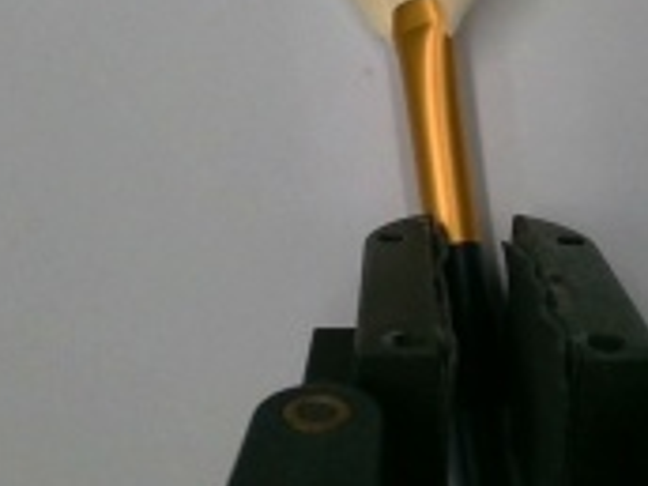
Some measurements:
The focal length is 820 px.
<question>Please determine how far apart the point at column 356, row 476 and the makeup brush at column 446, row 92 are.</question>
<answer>0.064 m</answer>
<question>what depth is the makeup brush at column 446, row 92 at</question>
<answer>0.109 m</answer>
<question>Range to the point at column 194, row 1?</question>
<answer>0.123 m</answer>
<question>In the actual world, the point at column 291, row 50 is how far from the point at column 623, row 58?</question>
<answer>0.047 m</answer>
